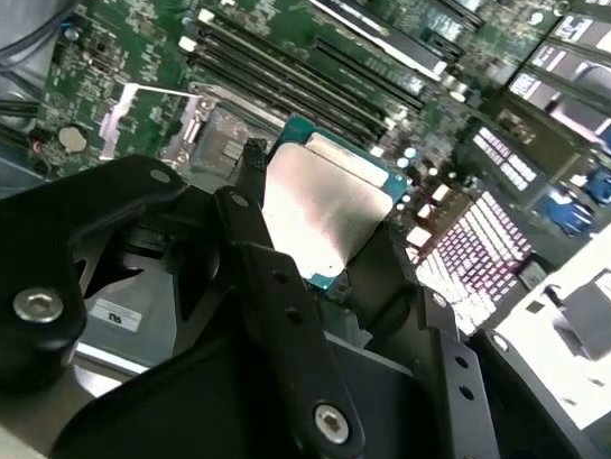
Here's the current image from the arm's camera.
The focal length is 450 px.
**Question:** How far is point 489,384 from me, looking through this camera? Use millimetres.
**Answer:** ~104 mm

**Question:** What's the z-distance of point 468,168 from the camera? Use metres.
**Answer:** ~0.339 m

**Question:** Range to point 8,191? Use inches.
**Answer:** ~12.1 in

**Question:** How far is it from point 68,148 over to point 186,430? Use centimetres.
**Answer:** ~32.7 cm

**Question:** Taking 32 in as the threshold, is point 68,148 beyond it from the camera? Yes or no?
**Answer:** no

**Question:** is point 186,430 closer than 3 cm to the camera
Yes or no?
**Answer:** no

